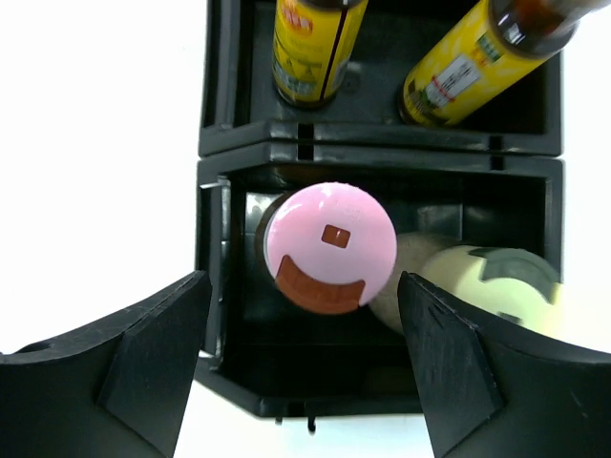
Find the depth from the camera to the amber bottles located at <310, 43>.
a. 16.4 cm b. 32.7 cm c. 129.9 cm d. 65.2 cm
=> a. 16.4 cm
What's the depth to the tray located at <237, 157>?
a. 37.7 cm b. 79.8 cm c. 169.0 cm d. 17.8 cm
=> d. 17.8 cm
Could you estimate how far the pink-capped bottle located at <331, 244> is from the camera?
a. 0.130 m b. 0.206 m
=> a. 0.130 m
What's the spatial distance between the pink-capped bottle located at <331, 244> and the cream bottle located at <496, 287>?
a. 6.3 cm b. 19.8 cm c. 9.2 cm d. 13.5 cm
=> a. 6.3 cm
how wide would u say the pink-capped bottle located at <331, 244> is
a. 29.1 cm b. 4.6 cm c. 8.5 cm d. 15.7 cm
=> b. 4.6 cm
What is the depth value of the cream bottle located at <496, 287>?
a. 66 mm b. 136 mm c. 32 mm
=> b. 136 mm
